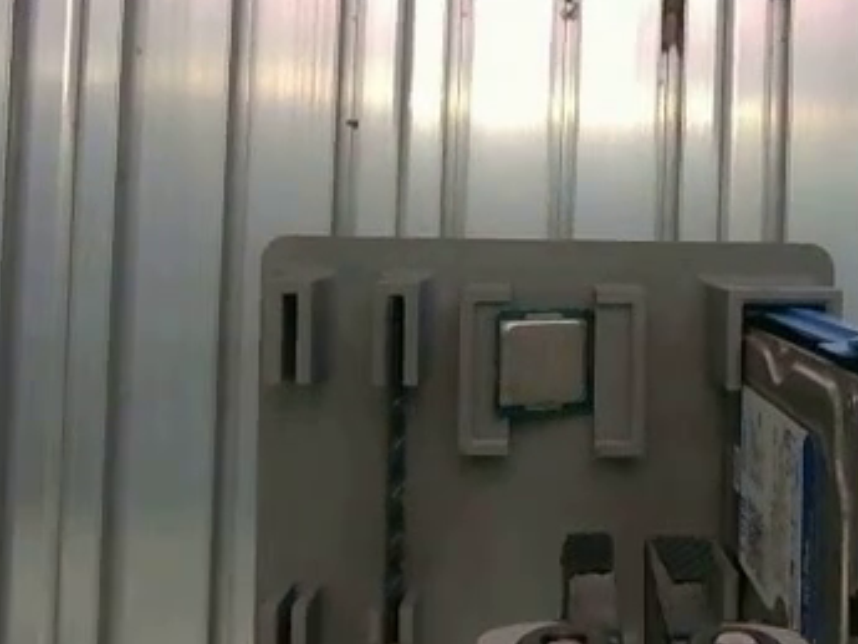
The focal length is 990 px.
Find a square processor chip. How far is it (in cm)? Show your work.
Pixel: (540, 364)
Opposite edges: (544, 312), (544, 411)
Size in pixels = 411 - 312 = 99 px
Actual size ≈ 3.5 cm
Depth = focal length · actual size / size in pixels = 990 · 3.5 / 99 = 35.0 cm
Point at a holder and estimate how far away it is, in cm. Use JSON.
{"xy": [356, 456], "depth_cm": 35.3}
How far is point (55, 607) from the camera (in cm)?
35.6
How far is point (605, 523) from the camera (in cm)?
35.3
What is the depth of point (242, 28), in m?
0.369
